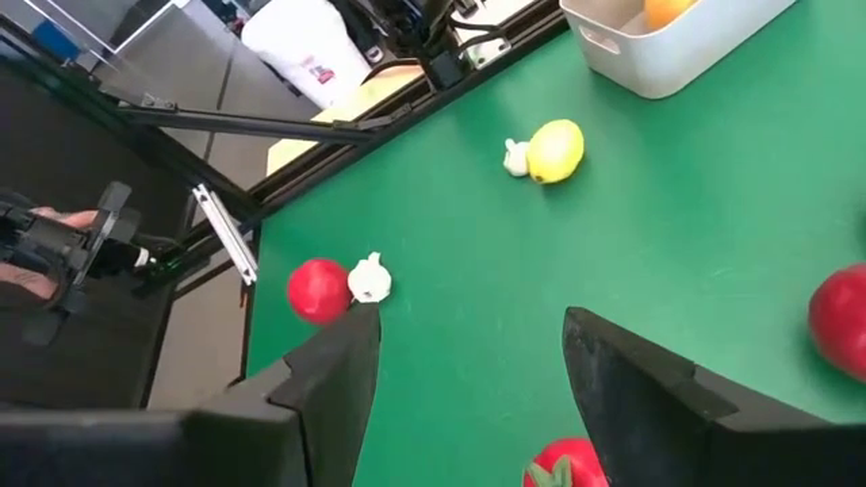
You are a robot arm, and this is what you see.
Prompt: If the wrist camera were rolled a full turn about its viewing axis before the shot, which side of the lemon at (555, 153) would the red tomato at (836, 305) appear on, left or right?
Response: right

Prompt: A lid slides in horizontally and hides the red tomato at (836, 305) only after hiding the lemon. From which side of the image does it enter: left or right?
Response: left

